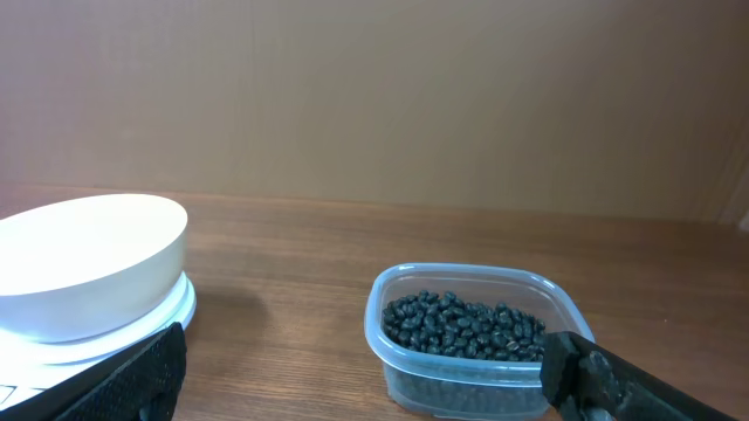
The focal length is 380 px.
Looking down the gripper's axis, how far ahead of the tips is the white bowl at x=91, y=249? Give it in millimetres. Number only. 258
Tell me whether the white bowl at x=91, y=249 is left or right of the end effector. left
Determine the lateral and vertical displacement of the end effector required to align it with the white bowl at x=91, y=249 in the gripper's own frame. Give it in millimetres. 286 to the left and 125 down
